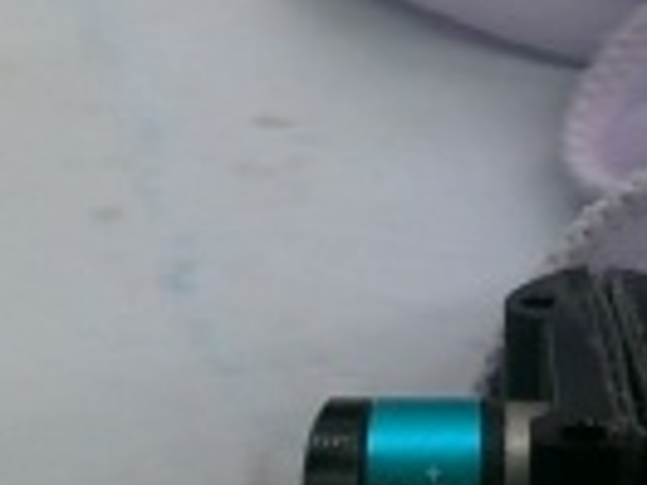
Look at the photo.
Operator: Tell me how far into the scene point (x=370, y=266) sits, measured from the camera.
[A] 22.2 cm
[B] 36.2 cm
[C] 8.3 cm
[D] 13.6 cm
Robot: D
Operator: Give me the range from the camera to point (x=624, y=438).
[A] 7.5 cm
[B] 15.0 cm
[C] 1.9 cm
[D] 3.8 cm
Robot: A
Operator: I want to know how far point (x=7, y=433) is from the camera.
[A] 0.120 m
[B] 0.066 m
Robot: A
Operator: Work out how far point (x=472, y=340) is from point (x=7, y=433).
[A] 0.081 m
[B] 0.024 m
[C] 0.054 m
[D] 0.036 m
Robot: C
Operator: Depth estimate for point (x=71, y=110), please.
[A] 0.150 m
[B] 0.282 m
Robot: A
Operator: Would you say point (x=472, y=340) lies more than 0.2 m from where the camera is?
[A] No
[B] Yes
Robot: A
